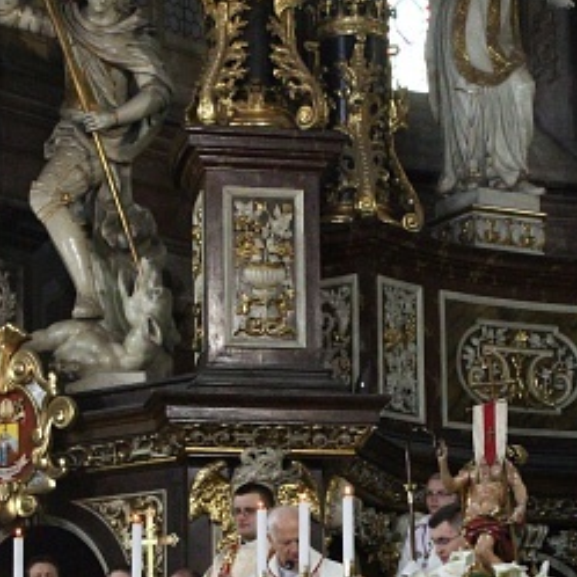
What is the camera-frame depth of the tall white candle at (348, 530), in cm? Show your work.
Edge pixels: (348, 485), (348, 575)
Actual size parallel to the image plane ≈ 33.0 cm
Apparent size = 575 - 485 = 90 px
Focal length ≈ 2410 px
Distance = focal length * actual size / apparent size = 2410 * 33.0 / 90 = 883.7 cm
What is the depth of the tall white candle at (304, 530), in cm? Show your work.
Edge pixels: (302, 495), (303, 575)
Actual size parallel to the image plane ≈ 30.9 cm
Apparent size = sqrt((303 - 302)^2 + (575 - 495)^2) = 80 px
Distance = focal length * actual size / apparent size = 2410 * 30.9 / 80 = 930.9 cm
